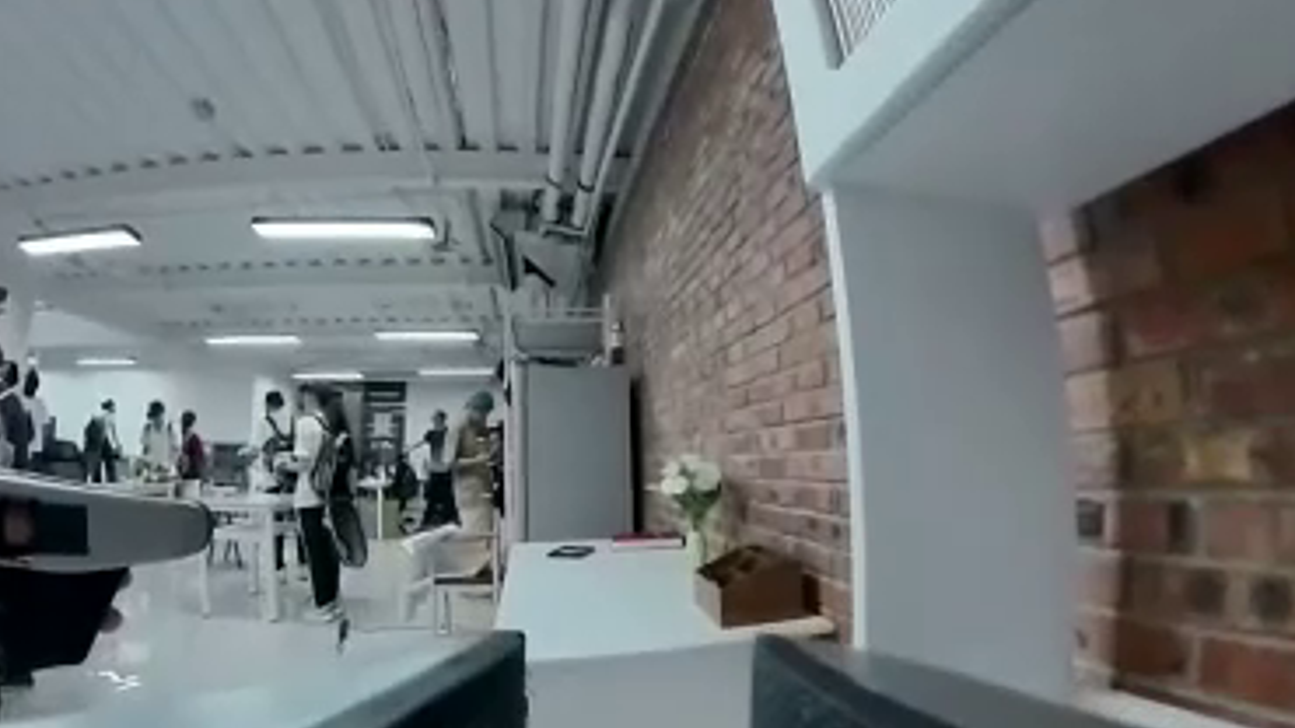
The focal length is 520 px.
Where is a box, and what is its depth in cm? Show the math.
Location: (750, 586)
Opposite edges: (698, 586), (803, 586)
Span in pixels = 803 - 698 = 105 px
Actual span ≈ 19.3 cm
Depth = focal length · actual span / span in pixels = 520 · 19.3 / 105 = 95.6 cm
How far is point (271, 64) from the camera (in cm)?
200.0
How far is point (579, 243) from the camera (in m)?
3.452
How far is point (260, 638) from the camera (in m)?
2.365
